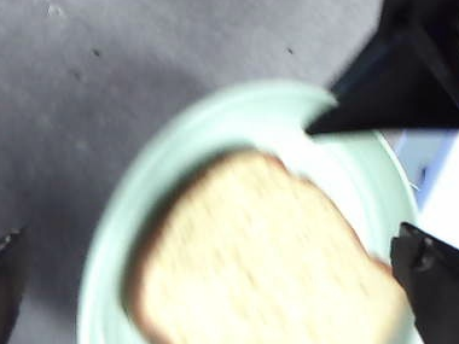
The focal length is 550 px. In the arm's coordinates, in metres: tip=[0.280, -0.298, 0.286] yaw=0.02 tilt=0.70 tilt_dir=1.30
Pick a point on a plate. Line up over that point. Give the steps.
Plate: at (109, 289)
Where the gripper would land: (162, 267)
Error right in the picture ≈ -0.020 m
Error up in the picture ≈ -0.008 m
Picture right, in the arm's axes = (cos(yaw), sin(yaw)) = (cos(0.02), sin(0.02)) = (1.000, 0.020)
Picture up, in the arm's axes = (-sin(yaw), cos(yaw)) = (-0.020, 1.000)
Move = error right × picture right + error up × picture up = -0.020 × (1.000, 0.020) + (-0.008) × (-0.020, 1.000) = (-0.020, -0.008) m
Goal = tip + move = (0.280, -0.298) + (-0.020, -0.008) = (0.260, -0.306) m
Distance to move = √((-0.020)² + (-0.008)²) = 0.022 m
Already lined up (within 0.02 m)? 0.022 ≥ 0.02, so no
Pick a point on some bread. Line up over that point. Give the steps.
Bread: at (267, 299)
Where the gripper would land: (162, 267)
Error right in the picture ≈ 0.043 m
Error up in the picture ≈ -0.013 m
Picture right, in the arm's axes = (cos(yaw), sin(yaw)) = (cos(0.02), sin(0.02)) = (1.000, 0.020)
Picture up, in the arm's axes = (-sin(yaw), cos(yaw)) = (-0.020, 1.000)
Move = error right × picture right + error up × picture up = 0.043 × (1.000, 0.020) + (-0.013) × (-0.020, 1.000) = (0.043, -0.012) m
Goal = tip + move = (0.280, -0.298) + (0.043, -0.012) = (0.323, -0.310) m
Distance to move = √(0.043² + (-0.012)²) = 0.045 m
Already lined up (within 0.02 m)? 0.045 ≥ 0.02, so no
